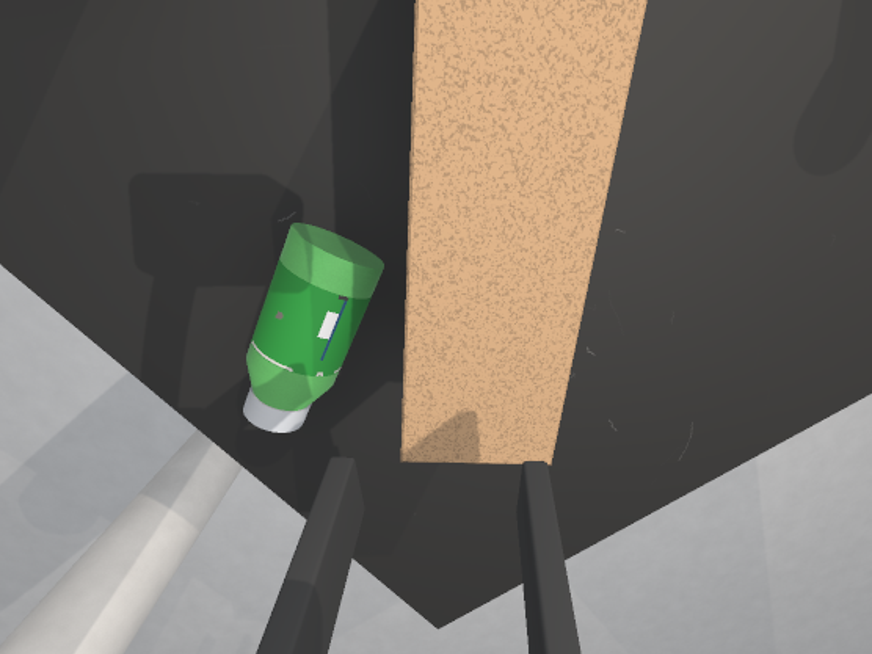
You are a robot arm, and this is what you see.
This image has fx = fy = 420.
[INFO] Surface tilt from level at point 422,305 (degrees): 0
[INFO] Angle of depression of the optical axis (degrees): 71
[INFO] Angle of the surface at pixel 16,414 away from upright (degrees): 90
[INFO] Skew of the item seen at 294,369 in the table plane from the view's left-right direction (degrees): 64
